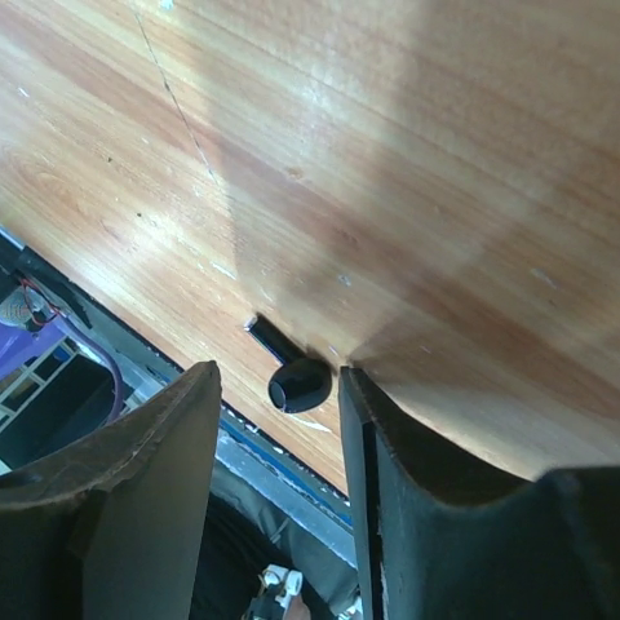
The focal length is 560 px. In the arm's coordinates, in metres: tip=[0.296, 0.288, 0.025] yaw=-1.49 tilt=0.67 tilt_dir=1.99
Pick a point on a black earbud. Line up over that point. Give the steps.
Black earbud: pixel (300, 384)
Spot straight below the gripper: (309, 341)
Gap right in the image ≈ 0.003 m
Gap up in the image ≈ -0.009 m
Image right, in the arm's axes = (cos(yaw), sin(yaw)) = (cos(-1.49), sin(-1.49)) = (0.081, -0.997)
Image up, in the arm's axes = (-sin(yaw), cos(yaw)) = (0.997, 0.081)
Move = gap right × image right + gap up × image up = 0.003 × (0.081, -0.997) + (-0.009) × (0.997, 0.081) = (-0.009, -0.004) m
Target = tip + move = (0.296, 0.288) + (-0.009, -0.004) = (0.287, 0.284) m
Length of the move = √((-0.009)² + (-0.004)²) = 0.010 m
Lined up to begin with (within 0.02 m)? 0.010 < 0.02, so yes
